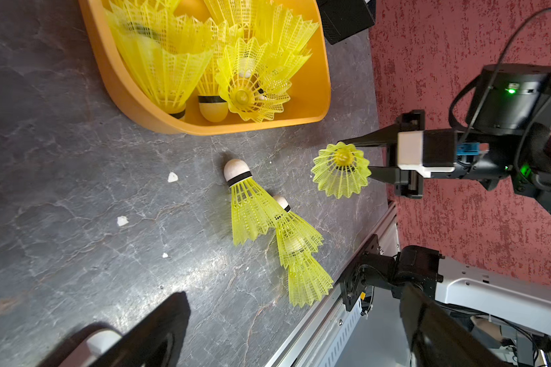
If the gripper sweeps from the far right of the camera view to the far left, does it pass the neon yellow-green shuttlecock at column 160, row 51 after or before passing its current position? after
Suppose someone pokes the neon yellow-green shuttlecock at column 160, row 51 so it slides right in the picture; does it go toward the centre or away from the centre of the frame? toward the centre
